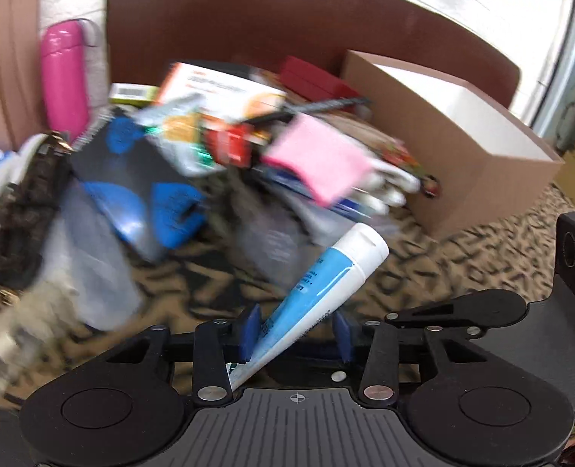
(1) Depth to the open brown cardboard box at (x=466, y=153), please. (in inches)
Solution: 8.5 inches.
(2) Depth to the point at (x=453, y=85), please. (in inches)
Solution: 17.1 inches.
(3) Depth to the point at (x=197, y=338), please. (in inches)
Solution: 3.5 inches.
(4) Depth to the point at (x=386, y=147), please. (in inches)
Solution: 8.3 inches.
